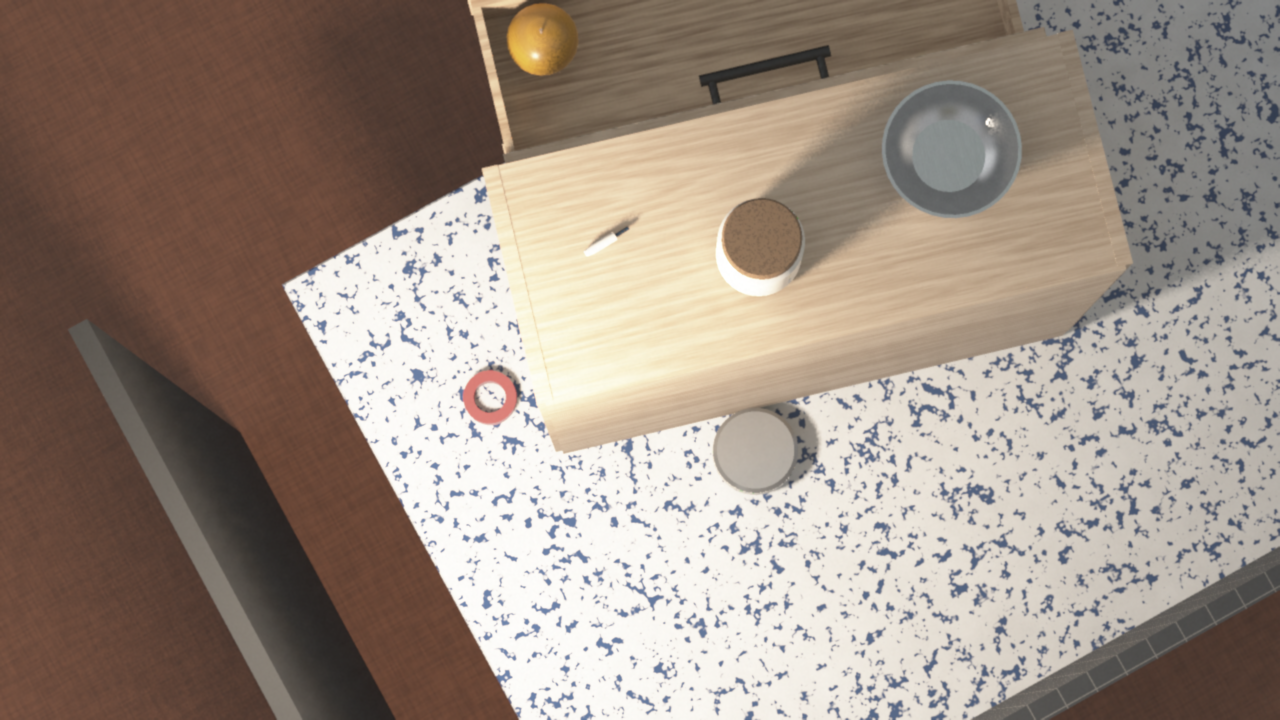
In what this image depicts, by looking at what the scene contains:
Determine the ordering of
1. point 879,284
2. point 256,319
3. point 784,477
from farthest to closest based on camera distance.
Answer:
point 256,319 → point 784,477 → point 879,284

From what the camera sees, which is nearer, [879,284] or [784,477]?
[879,284]

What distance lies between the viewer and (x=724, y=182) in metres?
2.852

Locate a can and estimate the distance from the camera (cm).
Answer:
(755, 451), 325.3 cm

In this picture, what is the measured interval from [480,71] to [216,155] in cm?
35.2

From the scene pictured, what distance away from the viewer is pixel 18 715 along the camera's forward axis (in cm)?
408.5

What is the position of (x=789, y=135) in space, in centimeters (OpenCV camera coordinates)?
(13.0, -19.6, 285.6)

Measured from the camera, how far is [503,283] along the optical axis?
3311 mm

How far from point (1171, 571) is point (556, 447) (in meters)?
0.626

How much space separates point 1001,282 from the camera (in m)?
2.839

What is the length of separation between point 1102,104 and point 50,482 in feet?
4.937

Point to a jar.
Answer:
[760,246]

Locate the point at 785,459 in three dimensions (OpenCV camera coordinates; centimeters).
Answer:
(14.4, 9.9, 325.2)

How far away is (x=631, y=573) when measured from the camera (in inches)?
128.95

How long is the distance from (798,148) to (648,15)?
10.69 inches

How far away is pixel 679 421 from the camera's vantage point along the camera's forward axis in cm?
324.0

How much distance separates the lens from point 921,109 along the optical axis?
2.842 metres

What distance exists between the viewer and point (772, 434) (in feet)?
10.680

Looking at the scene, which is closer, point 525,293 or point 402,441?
point 525,293
